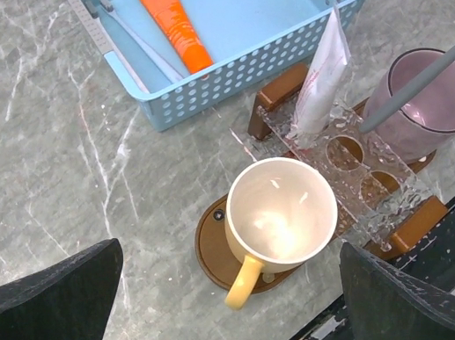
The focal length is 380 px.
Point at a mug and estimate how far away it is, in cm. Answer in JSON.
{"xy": [281, 203], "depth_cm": 34.3}
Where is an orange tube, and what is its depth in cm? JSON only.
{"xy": [170, 18], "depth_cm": 44.4}
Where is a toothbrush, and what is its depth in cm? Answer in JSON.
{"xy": [167, 68], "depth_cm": 44.1}
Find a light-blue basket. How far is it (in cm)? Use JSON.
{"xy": [260, 27], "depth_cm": 47.9}
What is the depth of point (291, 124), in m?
0.347
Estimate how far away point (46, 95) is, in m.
0.425
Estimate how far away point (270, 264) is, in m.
0.266
